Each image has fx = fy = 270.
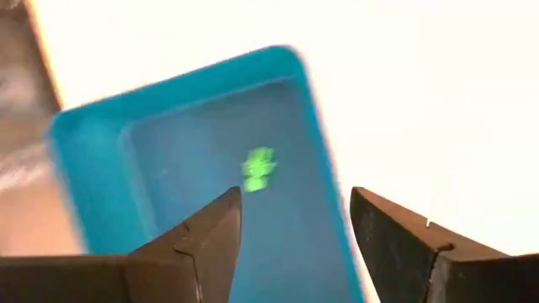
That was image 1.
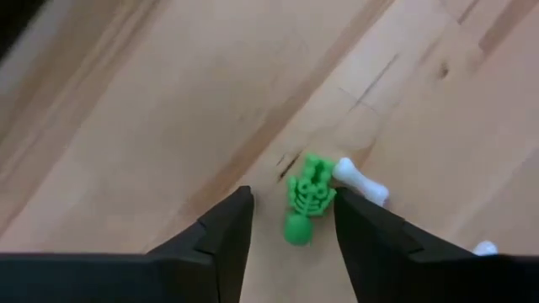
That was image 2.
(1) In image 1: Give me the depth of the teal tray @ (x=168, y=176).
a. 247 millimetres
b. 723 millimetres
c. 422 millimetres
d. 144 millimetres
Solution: a
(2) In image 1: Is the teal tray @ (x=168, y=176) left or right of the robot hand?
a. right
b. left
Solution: b
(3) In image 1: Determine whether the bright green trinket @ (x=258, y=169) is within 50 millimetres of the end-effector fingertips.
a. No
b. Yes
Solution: a
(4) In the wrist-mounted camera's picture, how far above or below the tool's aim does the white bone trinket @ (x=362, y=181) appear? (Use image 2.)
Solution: 8 millimetres up.
